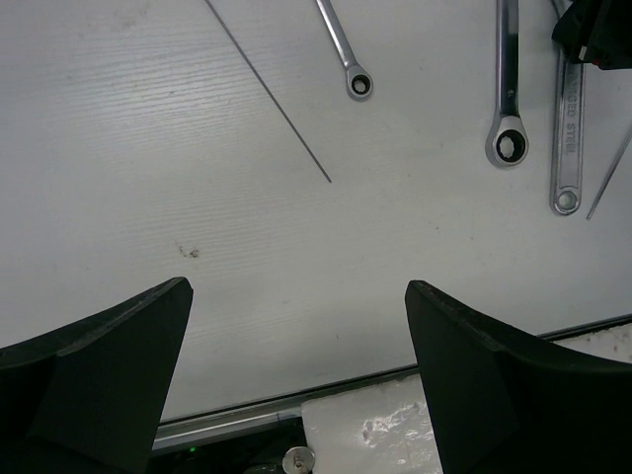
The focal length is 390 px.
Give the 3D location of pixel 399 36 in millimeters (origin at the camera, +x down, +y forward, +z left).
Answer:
(-175, 324, -74)

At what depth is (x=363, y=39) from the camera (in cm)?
32.0

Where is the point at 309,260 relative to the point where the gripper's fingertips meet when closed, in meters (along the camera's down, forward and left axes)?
(-0.002, 0.182, -0.003)

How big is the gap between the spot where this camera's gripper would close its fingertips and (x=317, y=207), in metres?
0.18

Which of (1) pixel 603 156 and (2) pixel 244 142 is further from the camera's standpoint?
(1) pixel 603 156

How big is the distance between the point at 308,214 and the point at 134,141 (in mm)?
150

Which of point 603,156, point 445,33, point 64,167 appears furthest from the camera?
point 603,156

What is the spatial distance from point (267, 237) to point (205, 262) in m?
0.06

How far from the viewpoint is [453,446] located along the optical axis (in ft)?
0.34

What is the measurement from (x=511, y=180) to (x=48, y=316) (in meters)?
0.41

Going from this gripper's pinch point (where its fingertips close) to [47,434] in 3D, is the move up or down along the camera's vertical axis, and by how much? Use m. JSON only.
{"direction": "down", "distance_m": 0.018}

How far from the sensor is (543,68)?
0.34 m

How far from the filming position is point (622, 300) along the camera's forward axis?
378mm

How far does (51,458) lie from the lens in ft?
0.24

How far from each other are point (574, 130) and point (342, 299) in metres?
0.27

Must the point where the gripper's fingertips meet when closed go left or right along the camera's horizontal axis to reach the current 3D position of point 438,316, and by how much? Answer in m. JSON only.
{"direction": "right", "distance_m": 0.043}

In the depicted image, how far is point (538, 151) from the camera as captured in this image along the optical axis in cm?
35.1

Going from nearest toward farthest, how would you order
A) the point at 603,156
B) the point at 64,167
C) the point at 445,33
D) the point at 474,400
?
the point at 474,400 < the point at 64,167 < the point at 445,33 < the point at 603,156

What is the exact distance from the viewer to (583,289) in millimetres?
371

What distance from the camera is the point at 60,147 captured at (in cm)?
29.7

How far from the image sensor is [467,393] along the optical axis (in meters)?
0.09

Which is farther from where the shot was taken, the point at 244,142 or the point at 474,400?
the point at 244,142

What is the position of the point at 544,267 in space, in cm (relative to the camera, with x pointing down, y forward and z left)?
(2.3, 36.2, -22.0)

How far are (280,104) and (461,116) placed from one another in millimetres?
159

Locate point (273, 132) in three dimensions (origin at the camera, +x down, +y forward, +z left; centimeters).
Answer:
(-9.1, 31.7, 3.2)

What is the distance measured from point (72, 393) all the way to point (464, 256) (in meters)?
0.33
